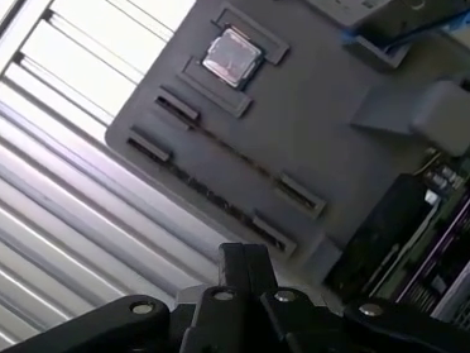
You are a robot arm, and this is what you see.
the silver chip real width (cm) = 3.5
range to the silver chip (cm) = 35.7
